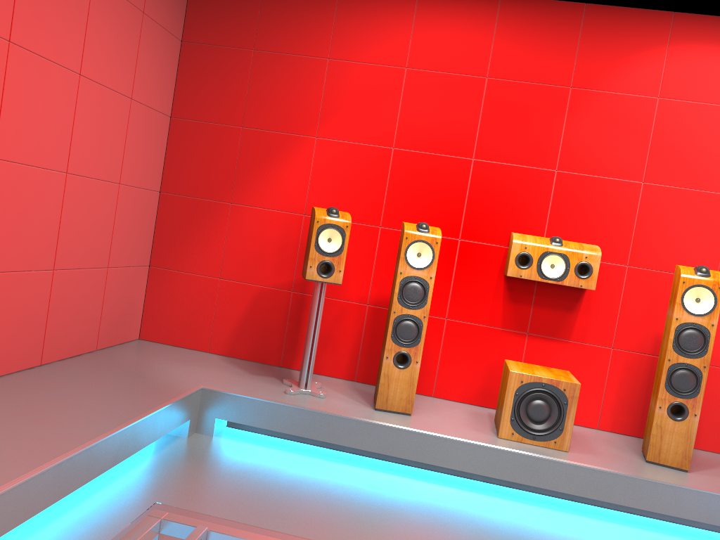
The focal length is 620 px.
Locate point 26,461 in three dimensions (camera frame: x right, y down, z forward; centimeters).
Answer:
(-112, 64, 209)

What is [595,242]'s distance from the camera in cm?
373

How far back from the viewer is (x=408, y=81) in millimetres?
3877

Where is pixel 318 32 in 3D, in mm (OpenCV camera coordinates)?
(-265, -1506, 3957)

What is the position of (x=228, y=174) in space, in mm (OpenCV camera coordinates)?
(-857, -627, 4075)

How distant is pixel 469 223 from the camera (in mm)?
3841

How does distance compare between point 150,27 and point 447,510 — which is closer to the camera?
point 447,510

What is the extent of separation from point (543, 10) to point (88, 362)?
131 inches

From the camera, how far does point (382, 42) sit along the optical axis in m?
3.89

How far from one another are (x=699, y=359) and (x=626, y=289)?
0.66m

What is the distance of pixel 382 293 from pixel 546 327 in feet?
3.36

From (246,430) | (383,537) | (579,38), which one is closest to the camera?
(383,537)

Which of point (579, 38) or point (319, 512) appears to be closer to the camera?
point (319, 512)

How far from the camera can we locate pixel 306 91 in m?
3.98

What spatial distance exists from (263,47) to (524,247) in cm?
208

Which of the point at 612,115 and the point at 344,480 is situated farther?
the point at 612,115

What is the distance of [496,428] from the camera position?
338 centimetres

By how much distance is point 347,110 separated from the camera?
3.94 m

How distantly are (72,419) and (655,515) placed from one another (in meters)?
2.81

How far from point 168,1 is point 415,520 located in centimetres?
331

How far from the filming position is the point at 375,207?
3.93 metres

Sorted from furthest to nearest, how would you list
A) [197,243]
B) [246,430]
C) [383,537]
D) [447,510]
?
[197,243] → [246,430] → [447,510] → [383,537]

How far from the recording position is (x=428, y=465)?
3.33 metres
